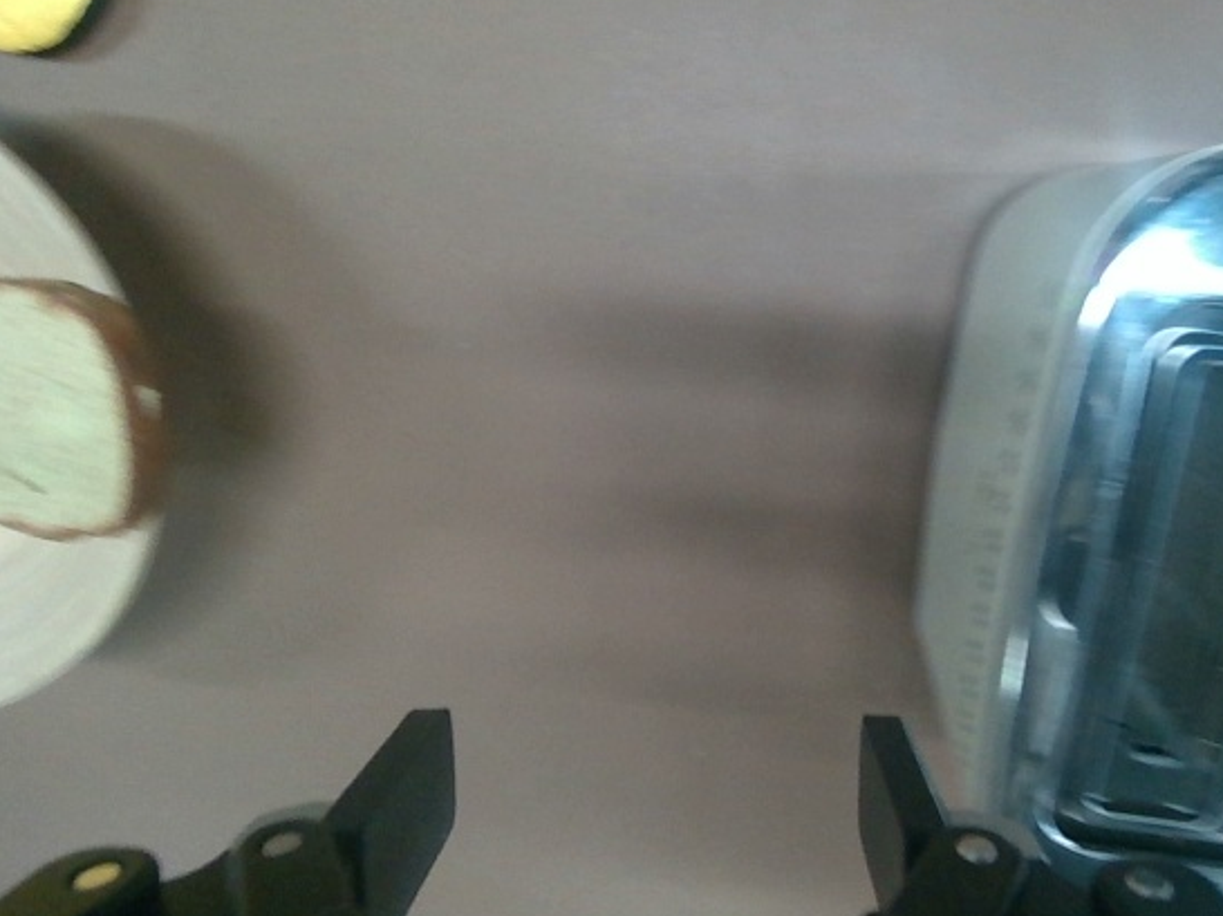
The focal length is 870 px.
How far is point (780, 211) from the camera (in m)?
0.401
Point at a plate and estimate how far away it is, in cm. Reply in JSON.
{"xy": [66, 592], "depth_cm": 45.9}
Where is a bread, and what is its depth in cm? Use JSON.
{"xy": [79, 402], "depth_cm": 41.2}
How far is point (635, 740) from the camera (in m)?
0.475
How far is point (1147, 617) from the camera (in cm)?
24.4
